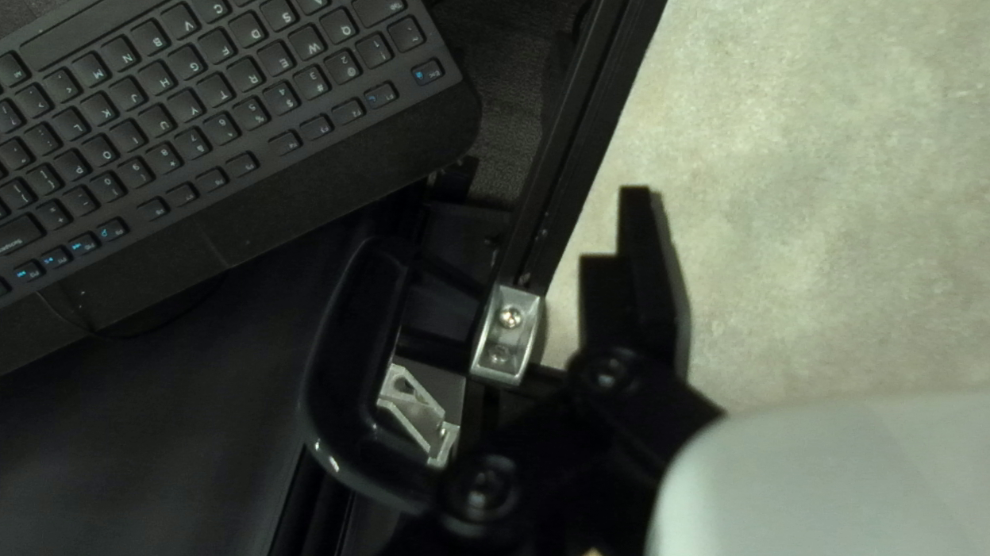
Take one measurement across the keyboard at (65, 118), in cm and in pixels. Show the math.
True size: about 12.7 cm
Edge pixels: (17, 31), (135, 243)
Size in pixels = sqrt((135 - 17)^2 + (243 - 31)^2) = 243 px
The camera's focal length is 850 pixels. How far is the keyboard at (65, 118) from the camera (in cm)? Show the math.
Depth = focal length * true size / size in pixels = 850 * 12.7 / 243 = 44.4 cm
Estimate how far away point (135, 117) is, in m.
0.456
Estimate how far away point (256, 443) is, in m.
0.769
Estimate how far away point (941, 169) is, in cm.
30.1
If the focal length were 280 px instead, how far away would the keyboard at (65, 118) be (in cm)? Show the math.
Depth = focal length * true size / size in pixels = 280 * 12.7 / 243 = 14.6 cm
